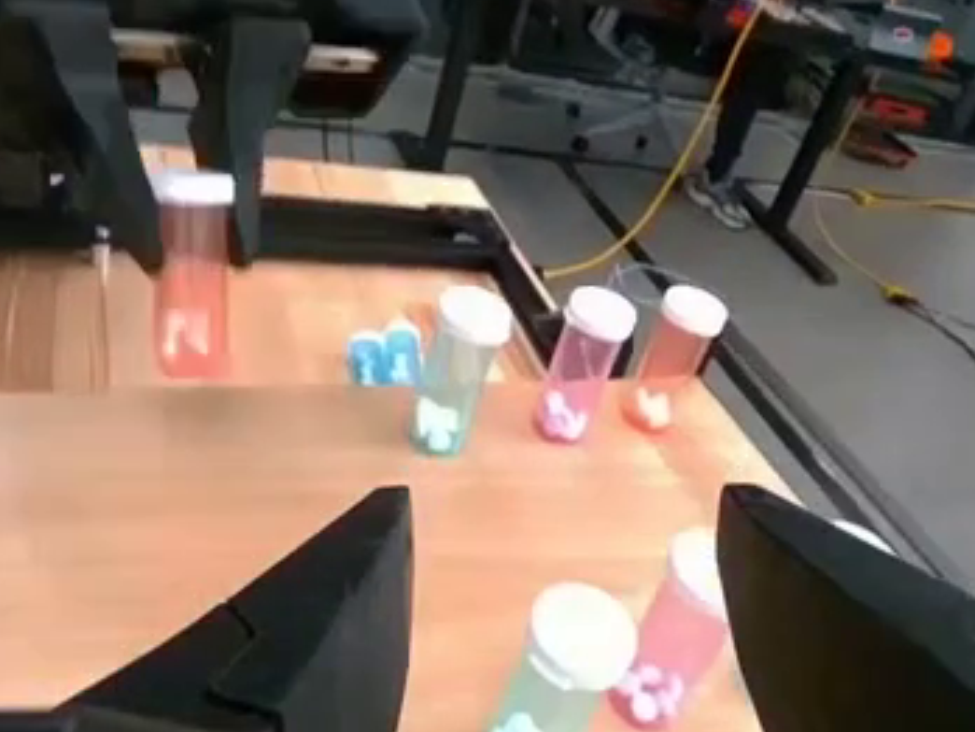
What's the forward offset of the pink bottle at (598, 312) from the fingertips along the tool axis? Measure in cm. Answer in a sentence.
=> The along-axis distance from the fingertips to the pink bottle at (598, 312) works out to 23.7 centimetres.
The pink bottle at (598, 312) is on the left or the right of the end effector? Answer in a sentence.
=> In the photo, the pink bottle at (598, 312) is found to the right of the gripper.
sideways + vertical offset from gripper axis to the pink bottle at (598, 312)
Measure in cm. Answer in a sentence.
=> The sideways and vertical offset from the gripper's axis to the pink bottle at (598, 312) is 2.8 centimetres right and 4.9 centimetres down.
